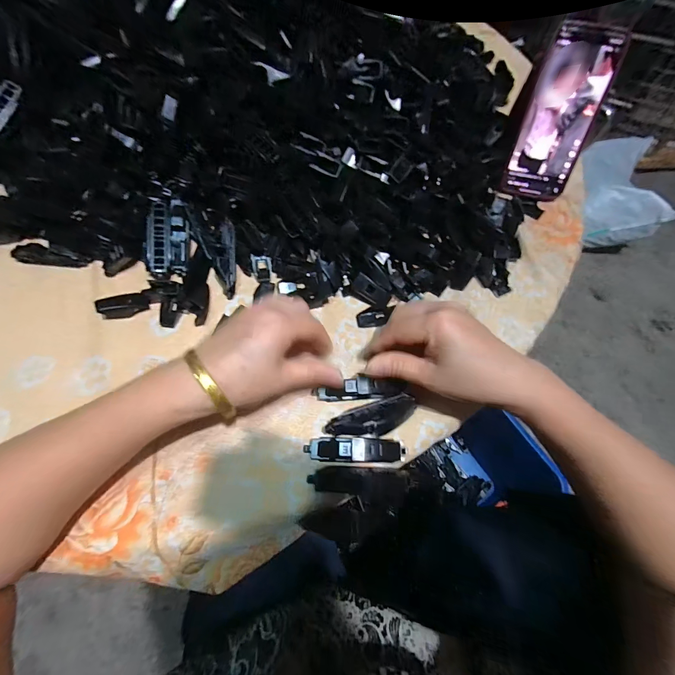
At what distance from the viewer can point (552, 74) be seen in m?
0.338

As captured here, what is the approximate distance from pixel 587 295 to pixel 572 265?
3.246ft

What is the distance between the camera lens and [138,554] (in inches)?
9.29

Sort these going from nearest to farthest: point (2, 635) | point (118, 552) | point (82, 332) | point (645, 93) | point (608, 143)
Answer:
point (2, 635) → point (118, 552) → point (82, 332) → point (608, 143) → point (645, 93)

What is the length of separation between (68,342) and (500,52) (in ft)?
2.477

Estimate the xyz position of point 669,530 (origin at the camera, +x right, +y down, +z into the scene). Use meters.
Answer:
(0.230, 0.134, 0.220)

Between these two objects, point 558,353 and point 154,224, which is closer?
point 154,224

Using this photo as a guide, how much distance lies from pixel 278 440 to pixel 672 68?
2.023m

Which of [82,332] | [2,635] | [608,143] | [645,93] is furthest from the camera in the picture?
[645,93]

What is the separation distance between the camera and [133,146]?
0.334 m

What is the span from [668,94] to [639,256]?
0.723 metres

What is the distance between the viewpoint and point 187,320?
31.4 centimetres

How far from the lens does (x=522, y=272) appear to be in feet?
1.138

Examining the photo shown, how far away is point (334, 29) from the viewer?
0.341 meters

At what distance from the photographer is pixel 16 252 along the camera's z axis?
13.12 inches

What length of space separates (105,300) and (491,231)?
398 mm

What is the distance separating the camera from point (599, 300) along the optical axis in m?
1.094

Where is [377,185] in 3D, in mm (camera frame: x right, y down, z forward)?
(43, -163, 340)

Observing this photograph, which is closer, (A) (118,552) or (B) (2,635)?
(B) (2,635)

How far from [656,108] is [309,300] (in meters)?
1.923

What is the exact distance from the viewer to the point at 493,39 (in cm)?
54.1

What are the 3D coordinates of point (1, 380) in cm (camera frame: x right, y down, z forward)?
(-29.6, 3.8, 27.9)

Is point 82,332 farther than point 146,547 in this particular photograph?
Yes
